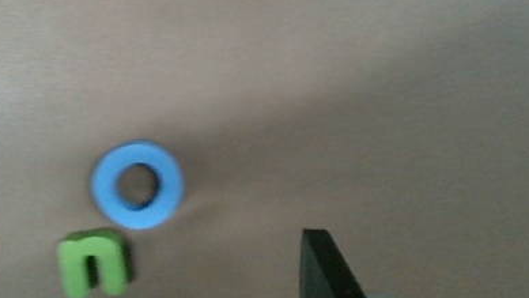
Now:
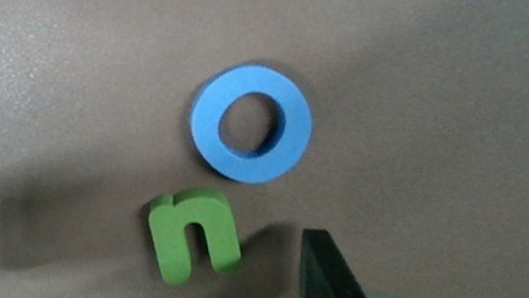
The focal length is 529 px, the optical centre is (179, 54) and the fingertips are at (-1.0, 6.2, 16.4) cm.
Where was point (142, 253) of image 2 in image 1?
[51, 277]
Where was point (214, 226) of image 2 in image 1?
[106, 259]
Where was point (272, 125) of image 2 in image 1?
[156, 187]
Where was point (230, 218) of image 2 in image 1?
[119, 254]
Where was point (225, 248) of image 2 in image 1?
[114, 276]
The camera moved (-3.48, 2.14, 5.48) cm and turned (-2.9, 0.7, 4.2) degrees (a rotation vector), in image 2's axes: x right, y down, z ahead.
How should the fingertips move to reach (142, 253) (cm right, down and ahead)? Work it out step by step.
Match in image 1: (51, 277)
Lens distortion: small
Without the rotation = (51, 277) rotated by (2.9, -0.7, -4.2) degrees = (62, 255)
Disparity in x = 62 - 142 = -80 px
Pixels from centre = 62 - 179 = -117 px
Depth = (focal length · move right - pixels from centre · move ahead) / disparity = (529 · (-3.48) - (-117) · 5.48) / (-80) = (-1840.92 - (-641.16)) / (-80) = -1199.76 / (-80) = 15.0 cm
Right of the camera = (x - centre x) · depth / focal length = (142 - 179) · 15.0 / 529 = -1.0 cm
Down from the camera = (y - centre y) · depth / focal length = (253 - 54) · 15.0 / 529 = 5.6 cm
From the fingertips = (right, down, depth) - fingertips = (-1.0, 5.6, 15.0) - (-1.0, 6.2, 16.4) = (0.0, -0.6, -1.4) cm
If I closed now, would that point be between the fingertips? yes
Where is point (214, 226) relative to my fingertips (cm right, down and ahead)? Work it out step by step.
Match in image 1: (106, 259)
Lens distortion: small
Without the rotation = (106, 259) rotated by (2.9, -0.7, -4.2) degrees = (115, 234)
Disparity in x = 115 - 214 = -99 px
Pixels from centre = 115 - 179 = -64 px
Depth = (focal length · move right - pixels from centre · move ahead) / disparity = (529 · (-3.48) - (-64) · 5.48) / (-99) = (-1840.92 - (-350.72)) / (-99) = -1490.2 / (-99) = 15.1 cm
Right of the camera = (x - centre x) · depth / focal length = (214 - 179) · 15.1 / 529 = 1.0 cm
Down from the camera = (y - centre y) · depth / focal length = (226 - 54) · 15.1 / 529 = 4.9 cm
From the fingertips = (right, down, depth) - fingertips = (1.0, 4.9, 15.1) - (-1.0, 6.2, 16.4) = (2.0, -1.3, -1.3) cm
If I closed now, would that point be between the fingertips? maybe
